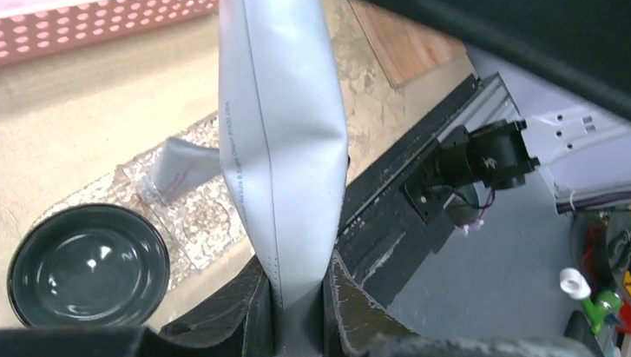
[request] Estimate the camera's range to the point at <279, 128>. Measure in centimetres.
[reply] 9.1
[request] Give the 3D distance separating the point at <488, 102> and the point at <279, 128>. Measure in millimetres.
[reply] 713
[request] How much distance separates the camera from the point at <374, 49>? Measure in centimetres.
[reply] 56.7
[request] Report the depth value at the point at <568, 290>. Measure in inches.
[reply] 26.5
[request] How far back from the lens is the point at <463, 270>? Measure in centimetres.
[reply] 55.8
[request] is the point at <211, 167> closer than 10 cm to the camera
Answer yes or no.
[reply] No.
